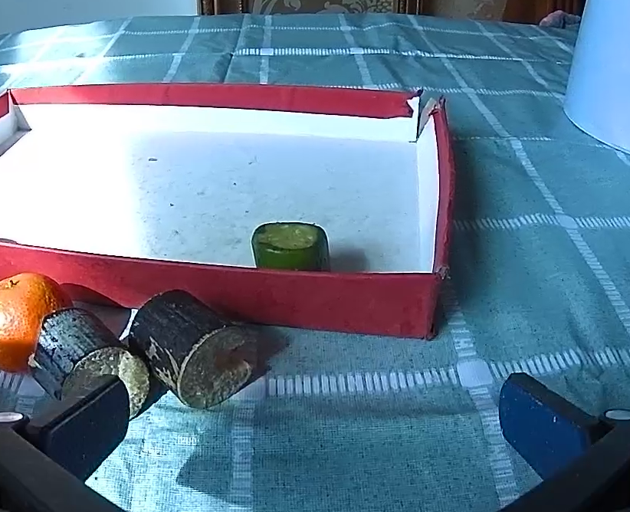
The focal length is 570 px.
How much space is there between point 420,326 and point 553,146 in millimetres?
235

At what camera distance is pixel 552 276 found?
0.888 feet

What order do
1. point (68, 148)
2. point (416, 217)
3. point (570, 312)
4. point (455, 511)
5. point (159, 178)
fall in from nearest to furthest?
point (455, 511) < point (570, 312) < point (416, 217) < point (159, 178) < point (68, 148)

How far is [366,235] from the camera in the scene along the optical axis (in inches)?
11.62

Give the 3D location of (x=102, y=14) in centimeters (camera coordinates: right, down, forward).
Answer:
(-36.8, -41.5, 87.9)

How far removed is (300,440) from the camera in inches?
7.71

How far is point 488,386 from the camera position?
0.709ft

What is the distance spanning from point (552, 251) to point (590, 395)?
0.102m

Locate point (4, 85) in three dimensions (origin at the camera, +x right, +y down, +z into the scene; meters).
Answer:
(-0.314, -0.171, 0.501)

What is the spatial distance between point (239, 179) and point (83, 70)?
11.87 inches

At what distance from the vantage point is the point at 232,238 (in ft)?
0.961

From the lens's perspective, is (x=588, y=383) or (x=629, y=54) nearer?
(x=588, y=383)

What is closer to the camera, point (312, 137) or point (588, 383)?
point (588, 383)

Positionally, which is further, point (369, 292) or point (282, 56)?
point (282, 56)

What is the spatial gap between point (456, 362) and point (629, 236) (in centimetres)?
15.8

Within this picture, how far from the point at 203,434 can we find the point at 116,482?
0.119 feet

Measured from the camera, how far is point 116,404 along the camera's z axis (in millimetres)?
120

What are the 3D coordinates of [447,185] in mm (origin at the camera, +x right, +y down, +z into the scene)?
(65, -35, 278)

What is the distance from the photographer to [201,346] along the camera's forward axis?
191 millimetres

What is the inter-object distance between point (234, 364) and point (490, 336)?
110 mm

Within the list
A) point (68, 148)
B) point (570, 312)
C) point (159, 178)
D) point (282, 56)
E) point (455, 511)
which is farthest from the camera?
point (282, 56)

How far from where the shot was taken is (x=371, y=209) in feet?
1.033

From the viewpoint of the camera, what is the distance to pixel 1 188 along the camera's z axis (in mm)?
331
